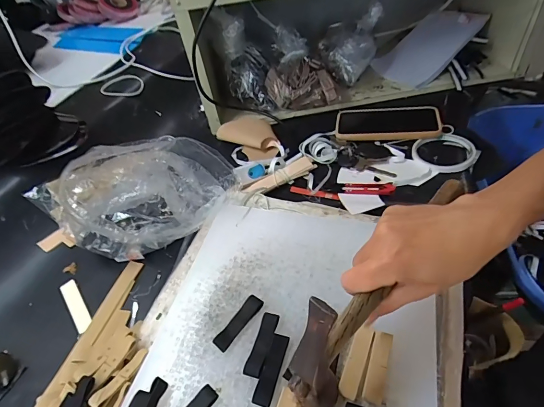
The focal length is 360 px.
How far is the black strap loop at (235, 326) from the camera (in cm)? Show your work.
Edges: (258, 298), (217, 347)
Actual span ~ 6.3 cm
Apparent span = sqrt((258 - 217)**2 + (347 - 298)**2) = 64 px
Depth = focal length * actual span / apparent span = 360 * 6.3 / 64 = 35.4 cm
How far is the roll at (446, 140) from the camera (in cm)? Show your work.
Edges: (411, 152), (480, 152)
Actual span ~ 10.4 cm
Apparent span = 480 - 411 = 69 px
Depth = focal length * actual span / apparent span = 360 * 10.4 / 69 = 54.3 cm
